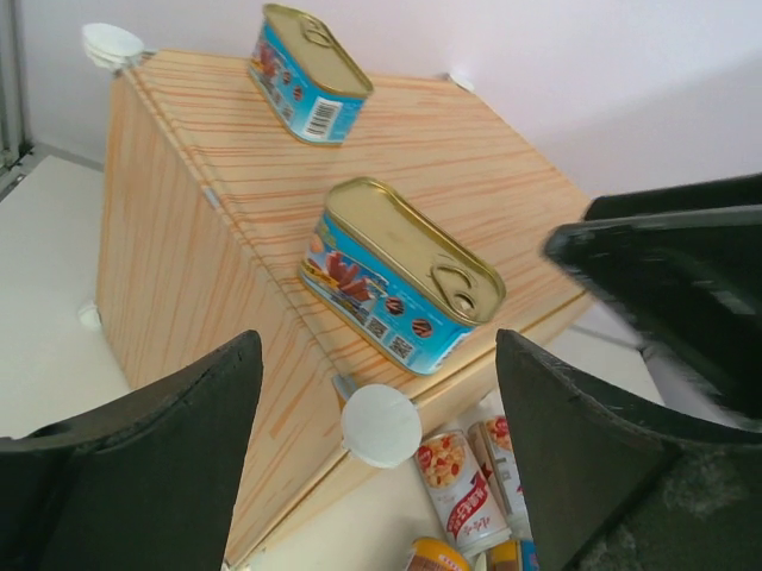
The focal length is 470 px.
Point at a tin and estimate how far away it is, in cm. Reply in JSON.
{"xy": [311, 82], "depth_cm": 30.9}
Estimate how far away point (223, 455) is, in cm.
11.2
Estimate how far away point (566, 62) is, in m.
0.580
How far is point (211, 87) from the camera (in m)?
0.325
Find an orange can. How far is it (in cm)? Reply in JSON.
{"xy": [432, 553], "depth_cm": 43.7}
